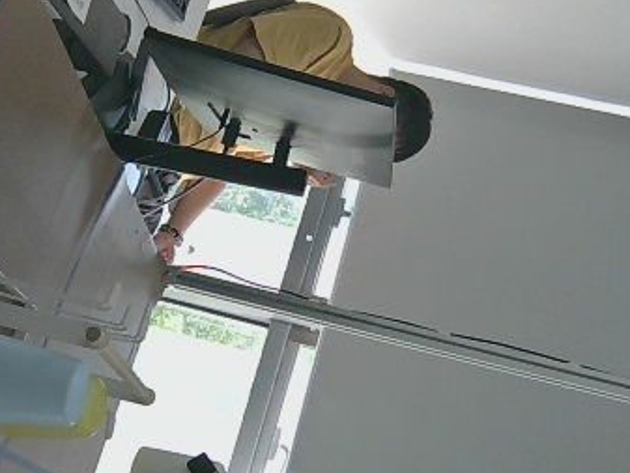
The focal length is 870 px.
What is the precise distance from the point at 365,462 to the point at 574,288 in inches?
32.75

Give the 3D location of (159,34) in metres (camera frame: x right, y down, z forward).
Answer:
(-0.187, -0.243, 1.043)

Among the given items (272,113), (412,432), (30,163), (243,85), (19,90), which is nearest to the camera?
(19,90)

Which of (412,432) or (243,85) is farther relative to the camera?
(412,432)

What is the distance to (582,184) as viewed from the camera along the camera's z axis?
2821mm

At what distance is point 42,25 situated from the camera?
0.85 m

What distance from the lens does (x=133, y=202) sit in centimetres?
124.5

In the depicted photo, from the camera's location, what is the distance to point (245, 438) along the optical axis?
2763mm

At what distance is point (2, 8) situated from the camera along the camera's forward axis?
772mm

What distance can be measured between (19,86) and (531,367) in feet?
3.09

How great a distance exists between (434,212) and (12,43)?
211.9cm

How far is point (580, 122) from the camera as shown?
9.481ft

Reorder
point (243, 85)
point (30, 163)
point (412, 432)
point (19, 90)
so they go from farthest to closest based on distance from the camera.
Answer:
point (412, 432), point (243, 85), point (30, 163), point (19, 90)

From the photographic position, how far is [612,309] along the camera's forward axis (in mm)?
2691

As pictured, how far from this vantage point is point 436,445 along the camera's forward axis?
2548mm

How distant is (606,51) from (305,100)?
185.5 centimetres

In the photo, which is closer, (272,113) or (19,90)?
(19,90)

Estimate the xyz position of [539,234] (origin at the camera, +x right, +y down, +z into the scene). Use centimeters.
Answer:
(69.6, -0.5, 277.5)

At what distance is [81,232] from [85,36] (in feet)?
0.79

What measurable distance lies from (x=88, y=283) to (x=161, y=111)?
481 mm

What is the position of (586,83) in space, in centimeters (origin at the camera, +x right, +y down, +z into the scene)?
(85.8, -48.7, 285.7)

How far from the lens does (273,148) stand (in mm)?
1365

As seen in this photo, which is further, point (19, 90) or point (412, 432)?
point (412, 432)
